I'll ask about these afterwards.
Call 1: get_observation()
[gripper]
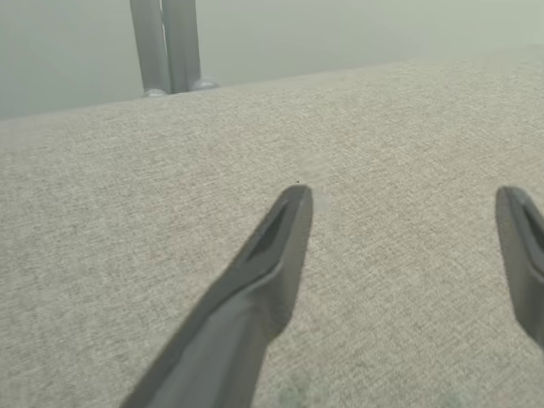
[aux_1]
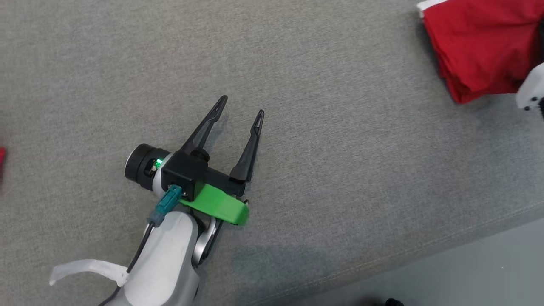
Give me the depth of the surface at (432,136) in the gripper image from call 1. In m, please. 0.265 m
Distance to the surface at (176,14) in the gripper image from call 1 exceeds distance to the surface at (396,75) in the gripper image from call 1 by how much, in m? 0.221 m
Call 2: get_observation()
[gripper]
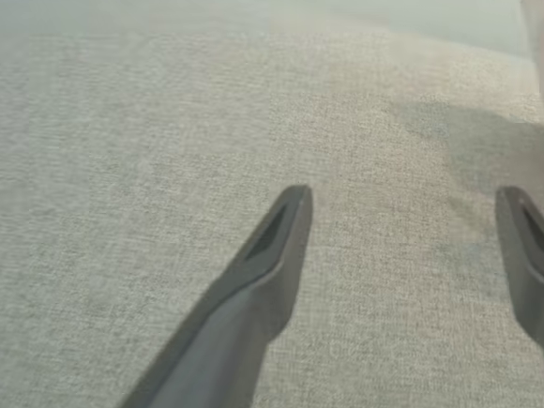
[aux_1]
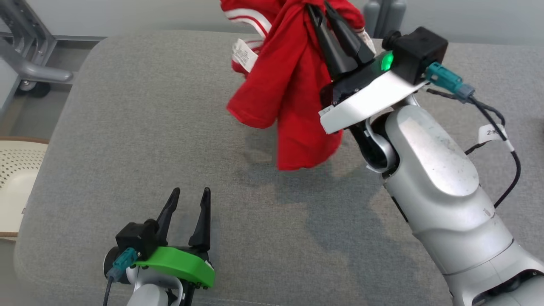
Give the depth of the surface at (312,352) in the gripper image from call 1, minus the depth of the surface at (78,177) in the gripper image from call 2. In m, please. -0.082 m
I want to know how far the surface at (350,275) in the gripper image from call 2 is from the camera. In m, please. 0.196 m
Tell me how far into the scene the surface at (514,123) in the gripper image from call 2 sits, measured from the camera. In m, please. 0.285 m
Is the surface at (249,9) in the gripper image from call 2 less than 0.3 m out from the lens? no
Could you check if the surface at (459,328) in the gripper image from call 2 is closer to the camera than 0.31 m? yes
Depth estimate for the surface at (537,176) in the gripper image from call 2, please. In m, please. 0.244 m
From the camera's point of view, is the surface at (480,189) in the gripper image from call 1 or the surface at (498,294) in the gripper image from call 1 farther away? the surface at (480,189) in the gripper image from call 1
